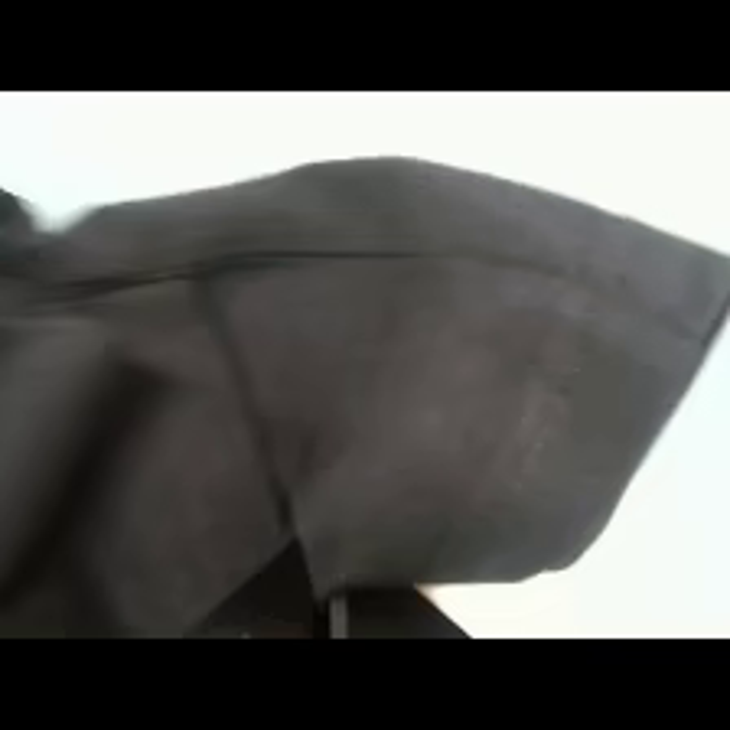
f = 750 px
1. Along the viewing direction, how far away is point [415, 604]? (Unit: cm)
about 14.5cm
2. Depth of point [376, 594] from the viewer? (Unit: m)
about 0.150m
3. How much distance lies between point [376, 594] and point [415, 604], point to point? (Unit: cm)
about 0.9cm
